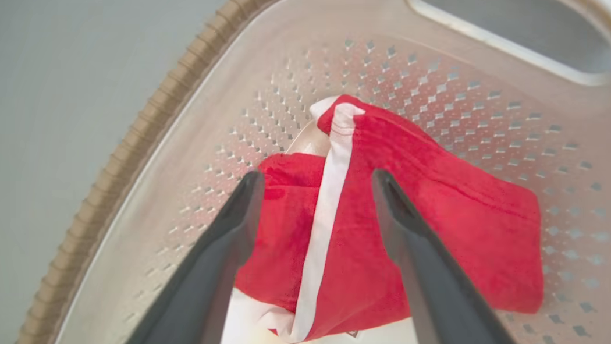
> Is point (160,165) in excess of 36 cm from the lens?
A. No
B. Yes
A.
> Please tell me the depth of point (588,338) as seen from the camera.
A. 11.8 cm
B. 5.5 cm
A.
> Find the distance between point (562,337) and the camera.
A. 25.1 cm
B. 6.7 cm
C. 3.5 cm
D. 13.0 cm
D.
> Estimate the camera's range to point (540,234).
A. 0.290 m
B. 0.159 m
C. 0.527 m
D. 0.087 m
B.
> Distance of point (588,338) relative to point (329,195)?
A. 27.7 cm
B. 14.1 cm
B.
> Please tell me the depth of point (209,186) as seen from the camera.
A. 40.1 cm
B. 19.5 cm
B.
